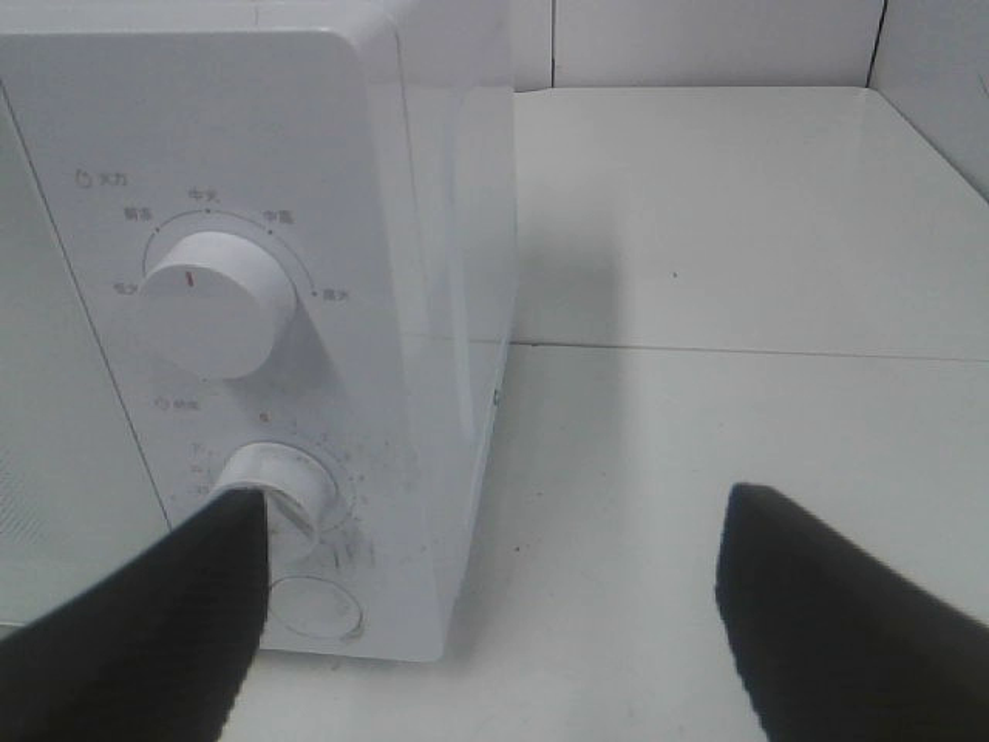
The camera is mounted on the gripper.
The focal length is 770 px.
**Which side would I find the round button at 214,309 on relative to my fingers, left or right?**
Left.

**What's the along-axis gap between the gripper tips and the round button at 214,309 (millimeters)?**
Roughly 88 mm.

